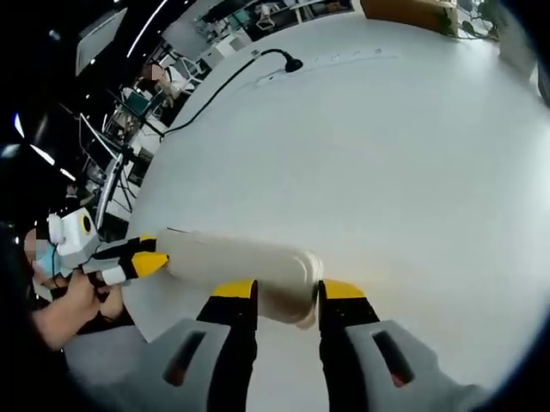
Estimate the camera's range to the point at (276, 75).
A) 7.9 in
B) 12.3 in
C) 5.0 in
D) 19.3 in
B
What distance separates the point at (182, 100) from the camera?
A) 43.9 in
B) 120.3 in
C) 72.7 in
C
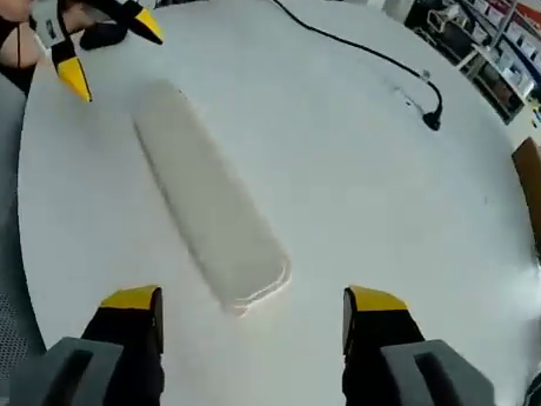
Estimate the camera's range to the point at (153, 300).
A) 6.9 in
B) 1.8 in
C) 3.6 in
C
What distance separates the point at (373, 304) from the camera?
A) 7.0 in
B) 14.1 in
C) 3.4 in
C
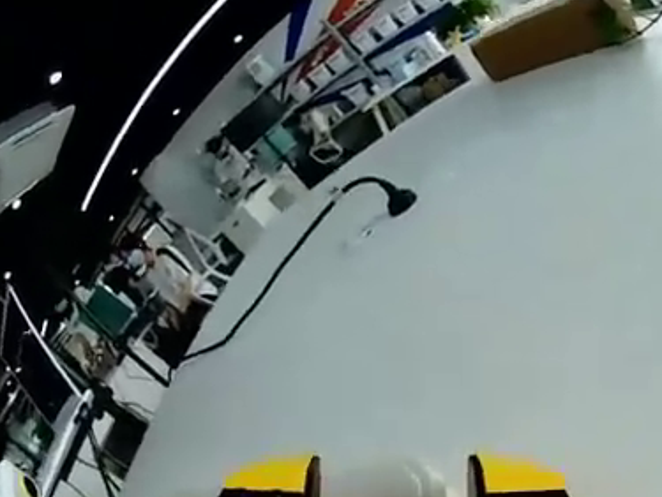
Estimate the camera's range to the point at (332, 395).
A) 10.0 in
B) 6.6 in
A
What distance separates the point at (316, 277) from the camera?
A) 18.5 in
B) 70.3 in
C) 36.0 in
A
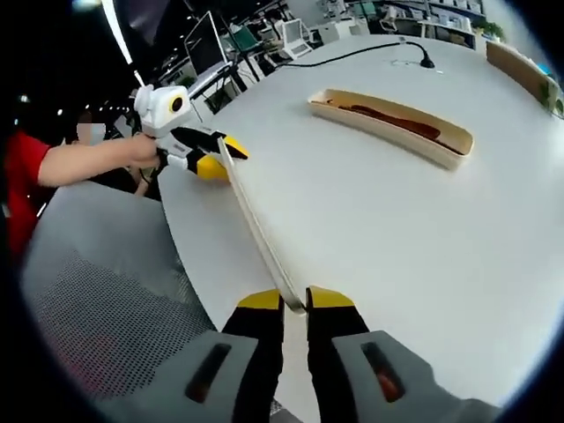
Estimate the camera's range to the point at (319, 117).
A) 10.4 in
B) 33.9 in
C) 61.2 in
D) 18.8 in
A
What distance separates the point at (386, 70) from the camera?
A) 43.4 in
B) 84.2 in
C) 11.5 in
D) 22.4 in
C
